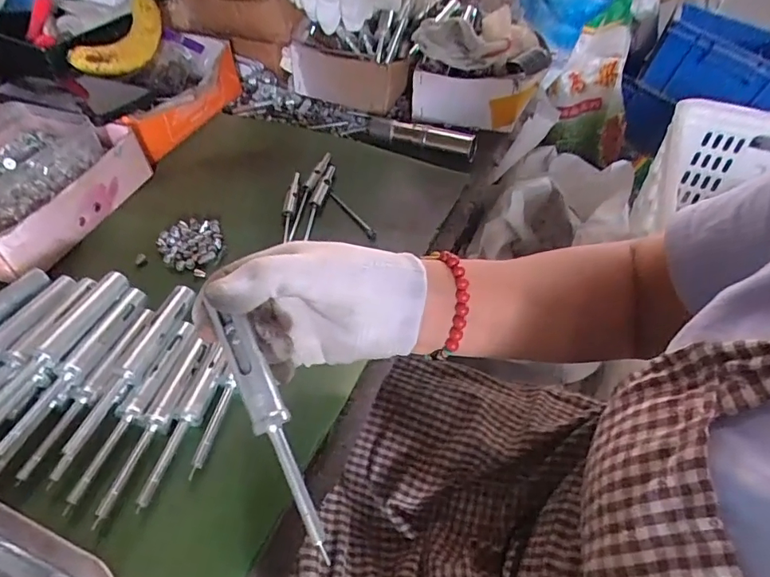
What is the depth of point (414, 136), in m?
0.544
